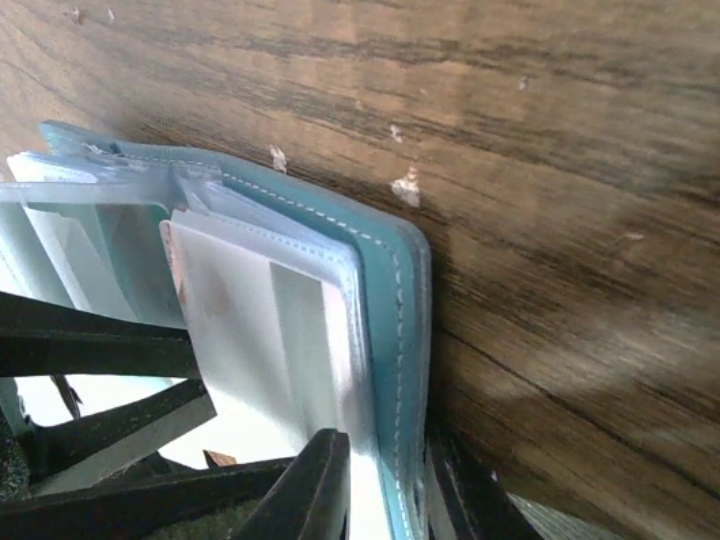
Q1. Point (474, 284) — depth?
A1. 0.072m

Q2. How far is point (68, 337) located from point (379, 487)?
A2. 0.075m

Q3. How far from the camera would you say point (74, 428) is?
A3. 0.143m

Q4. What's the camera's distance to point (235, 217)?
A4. 0.104m

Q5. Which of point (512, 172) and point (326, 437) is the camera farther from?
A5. point (326, 437)

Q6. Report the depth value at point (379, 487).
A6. 0.102m

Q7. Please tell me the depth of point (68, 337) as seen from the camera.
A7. 0.119m

